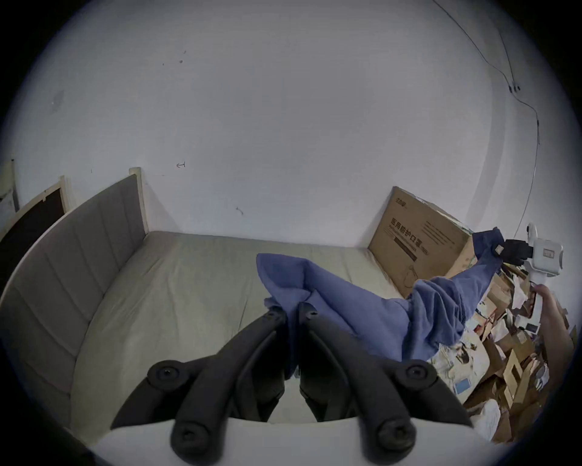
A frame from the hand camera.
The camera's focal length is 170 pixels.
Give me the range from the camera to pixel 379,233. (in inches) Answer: 43.9 in
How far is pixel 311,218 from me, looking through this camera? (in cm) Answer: 100.6 cm
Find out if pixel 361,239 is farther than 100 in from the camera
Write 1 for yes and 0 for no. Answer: 0
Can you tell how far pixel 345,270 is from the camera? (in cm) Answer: 92.5 cm
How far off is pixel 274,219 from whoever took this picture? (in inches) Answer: 38.0 in
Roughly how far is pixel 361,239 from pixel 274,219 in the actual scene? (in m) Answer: 0.641 m
